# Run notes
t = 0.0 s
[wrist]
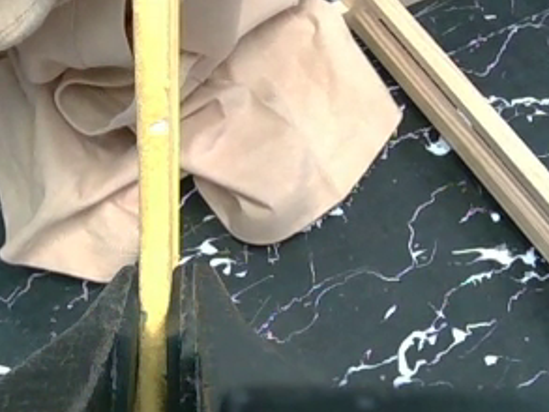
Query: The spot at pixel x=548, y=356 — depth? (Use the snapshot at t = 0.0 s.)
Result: Roughly 42.4 centimetres.
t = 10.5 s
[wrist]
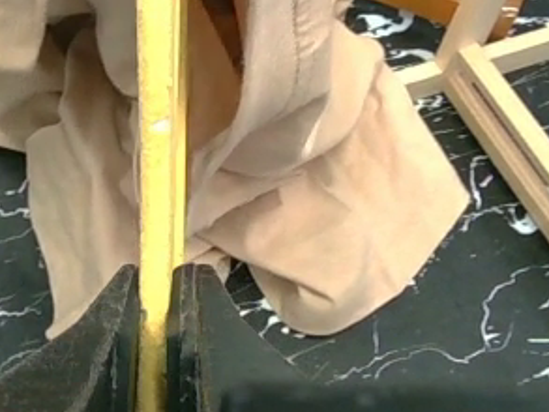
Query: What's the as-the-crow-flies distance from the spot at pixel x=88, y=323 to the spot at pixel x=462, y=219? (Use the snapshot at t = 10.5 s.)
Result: Roughly 37.1 centimetres.
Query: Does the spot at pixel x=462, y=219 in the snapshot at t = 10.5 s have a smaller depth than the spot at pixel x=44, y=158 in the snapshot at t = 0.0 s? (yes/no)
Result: No.
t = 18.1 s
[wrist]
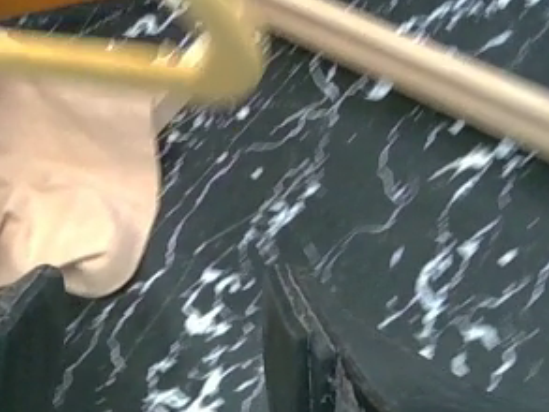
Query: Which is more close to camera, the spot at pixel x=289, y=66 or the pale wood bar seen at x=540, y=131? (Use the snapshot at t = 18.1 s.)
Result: The pale wood bar seen at x=540, y=131.
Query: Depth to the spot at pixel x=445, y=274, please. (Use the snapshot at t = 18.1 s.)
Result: Roughly 42.1 centimetres.
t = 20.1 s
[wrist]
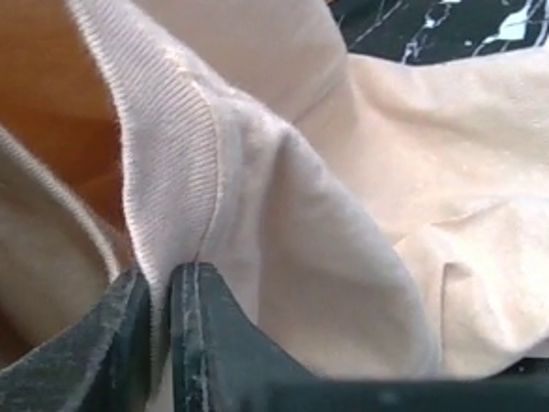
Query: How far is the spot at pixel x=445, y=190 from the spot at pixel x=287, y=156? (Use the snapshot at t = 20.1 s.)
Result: Roughly 16.5 centimetres.
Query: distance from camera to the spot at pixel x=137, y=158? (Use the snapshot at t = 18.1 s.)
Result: Roughly 46.9 centimetres.
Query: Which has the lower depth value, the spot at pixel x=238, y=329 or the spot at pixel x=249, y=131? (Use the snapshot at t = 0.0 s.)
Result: The spot at pixel x=238, y=329.
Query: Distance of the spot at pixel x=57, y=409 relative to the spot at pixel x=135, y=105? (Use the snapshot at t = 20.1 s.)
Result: Roughly 6.7 centimetres.
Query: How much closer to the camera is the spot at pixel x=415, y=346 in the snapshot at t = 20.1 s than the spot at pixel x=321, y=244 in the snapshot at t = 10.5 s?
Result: 15.4 centimetres.
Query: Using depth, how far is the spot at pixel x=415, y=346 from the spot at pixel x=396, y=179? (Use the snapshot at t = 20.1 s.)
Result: Roughly 11.1 centimetres.
